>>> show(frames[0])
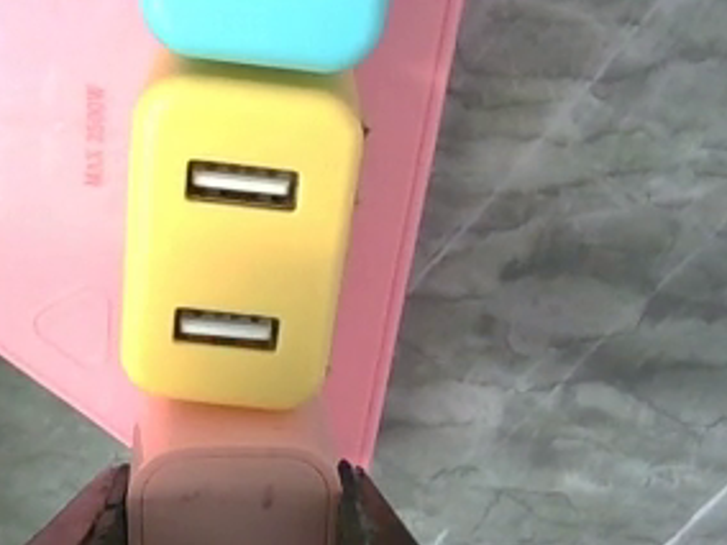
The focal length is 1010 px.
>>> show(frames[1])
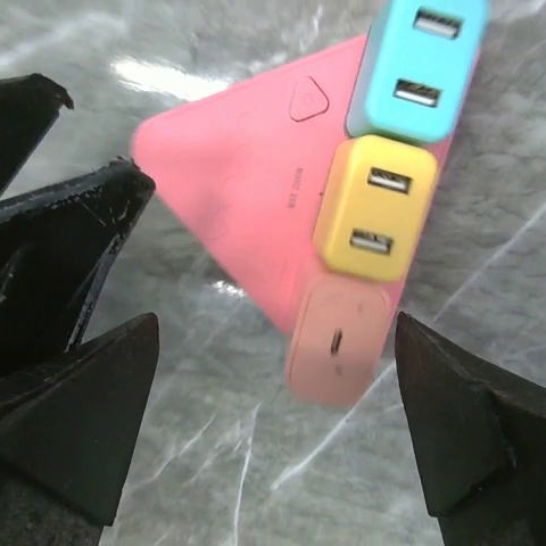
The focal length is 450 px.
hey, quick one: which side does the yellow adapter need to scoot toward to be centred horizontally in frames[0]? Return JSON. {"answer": "right"}
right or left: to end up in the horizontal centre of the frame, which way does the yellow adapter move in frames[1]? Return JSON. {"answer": "left"}
